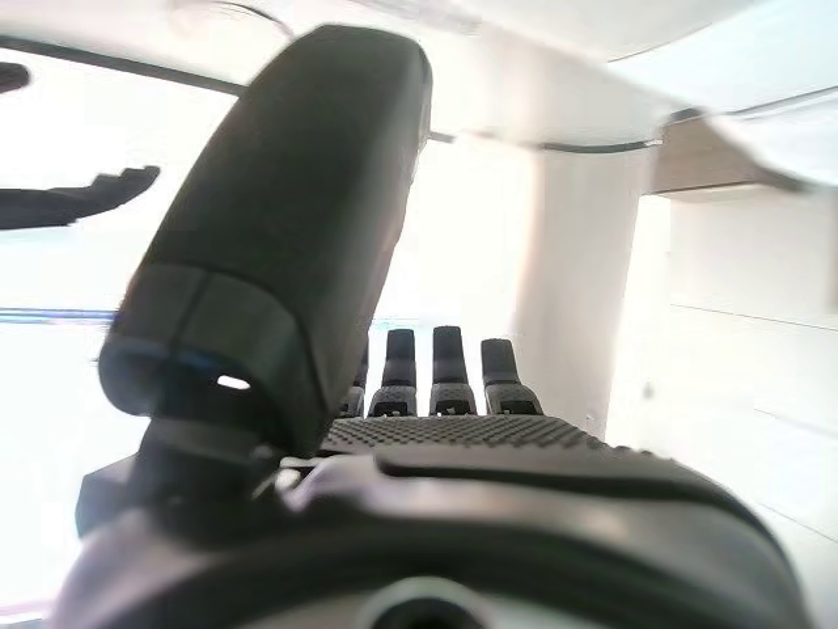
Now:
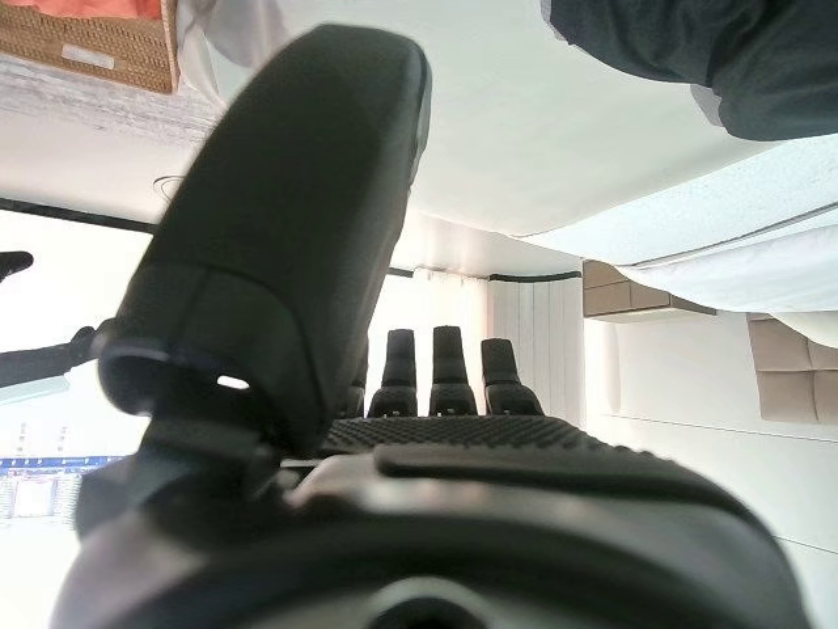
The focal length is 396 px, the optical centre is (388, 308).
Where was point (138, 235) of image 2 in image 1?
[159, 84]
